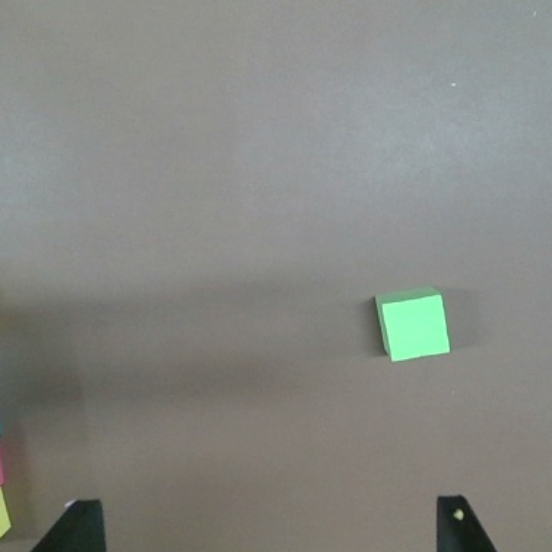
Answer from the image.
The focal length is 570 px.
side-to-side offset of the green cube from fingertips
In inches, please. Format: JSON Count right as positive. -> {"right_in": 5}
How far must the jaws travel forward to reach the level of the green cube? In inches, please. Format: JSON -> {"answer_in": 15}
